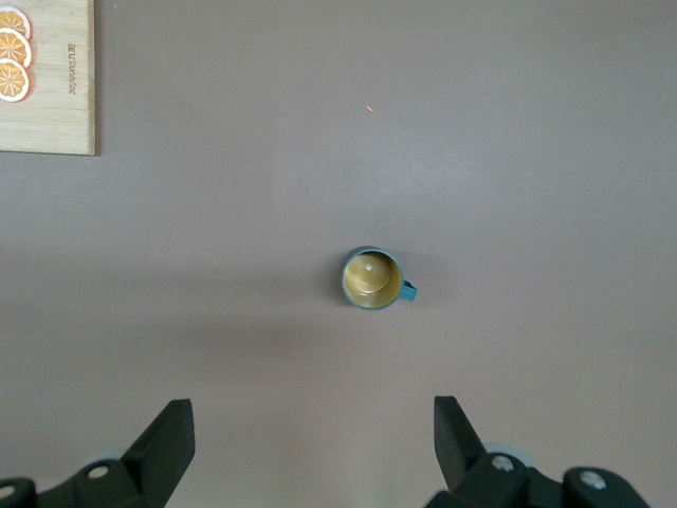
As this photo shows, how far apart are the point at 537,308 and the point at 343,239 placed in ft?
1.05

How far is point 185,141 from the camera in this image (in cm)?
61.6

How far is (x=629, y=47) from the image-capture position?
1.940 feet

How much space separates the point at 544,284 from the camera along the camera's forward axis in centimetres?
62.9

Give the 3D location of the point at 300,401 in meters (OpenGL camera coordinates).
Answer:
(-0.064, -0.234, -0.654)

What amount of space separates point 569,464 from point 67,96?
3.160ft

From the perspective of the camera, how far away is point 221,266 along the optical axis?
0.63 m

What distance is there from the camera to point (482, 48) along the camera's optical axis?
1.953 ft

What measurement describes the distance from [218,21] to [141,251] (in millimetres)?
364

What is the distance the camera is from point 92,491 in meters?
0.10

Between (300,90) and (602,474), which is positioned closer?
(602,474)

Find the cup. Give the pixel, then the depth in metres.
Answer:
(372, 277), 0.628 metres

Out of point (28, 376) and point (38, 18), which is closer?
point (38, 18)

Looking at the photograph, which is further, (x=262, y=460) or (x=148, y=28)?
(x=262, y=460)

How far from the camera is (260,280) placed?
63.6 centimetres

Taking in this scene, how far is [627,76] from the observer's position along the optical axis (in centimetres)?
59.6

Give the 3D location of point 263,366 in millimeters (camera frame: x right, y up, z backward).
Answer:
(-122, -176, -649)

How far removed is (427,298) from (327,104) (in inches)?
13.05
